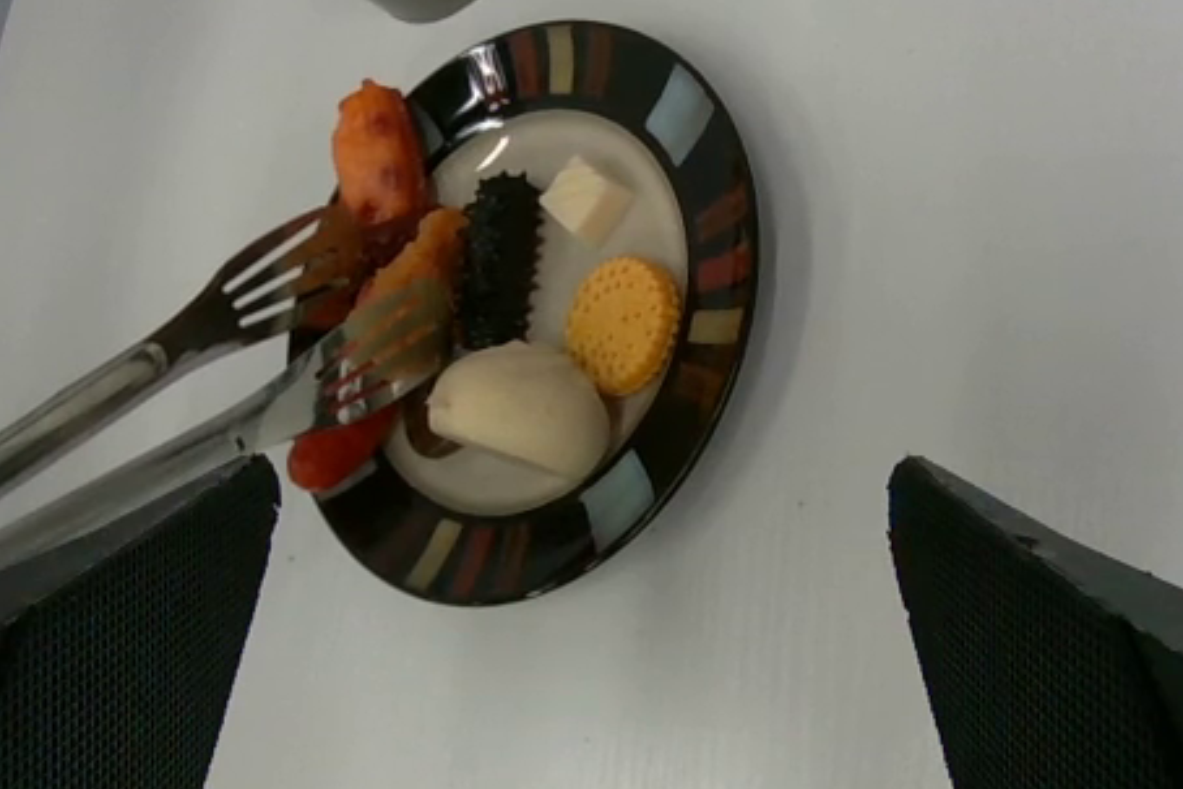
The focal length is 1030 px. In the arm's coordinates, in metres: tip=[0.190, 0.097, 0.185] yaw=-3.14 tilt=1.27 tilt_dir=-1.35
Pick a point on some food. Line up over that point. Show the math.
Food: pixel (626, 313)
Spot straight below the gripper: (943, 569)
Gap right in the image ≈ -0.090 m
Gap up in the image ≈ 0.087 m
Image right, in the arm's axes = (cos(yaw), sin(yaw)) = (cos(-3.14), sin(-3.14)) = (-1.000, -0.002)
Image up, in the arm's axes = (-sin(yaw), cos(yaw)) = (0.002, -1.000)
Move = gap right × image right + gap up × image up = -0.090 × (-1.000, -0.002) + 0.087 × (0.002, -1.000) = (0.090, -0.087) m
Goal = tip + move = (0.190, 0.097) + (0.090, -0.087) = (0.280, 0.010) m
Length of the move = √(0.090² + (-0.087)²) = 0.125 m
Lined up before moving (within 0.02 m)? 0.125 ≥ 0.02, so no
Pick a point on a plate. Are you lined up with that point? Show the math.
Plate: pixel (462, 529)
Spot straight below the gripper: (943, 569)
Gap right in the image ≈ -0.167 m
Gap up in the image ≈ 0.021 m
Image right, in the arm's axes = (cos(yaw), sin(yaw)) = (cos(-3.14), sin(-3.14)) = (-1.000, -0.002)
Image up, in the arm's axes = (-sin(yaw), cos(yaw)) = (0.002, -1.000)
Move = gap right × image right + gap up × image up = -0.167 × (-1.000, -0.002) + 0.021 × (0.002, -1.000) = (0.167, -0.021) m
Goal = tip + move = (0.190, 0.097) + (0.167, -0.021) = (0.357, 0.076) m
Length of the move = √(0.167² + (-0.021)²) = 0.168 m
Lined up (within 0.02 m)? 0.168 ≥ 0.02, so no
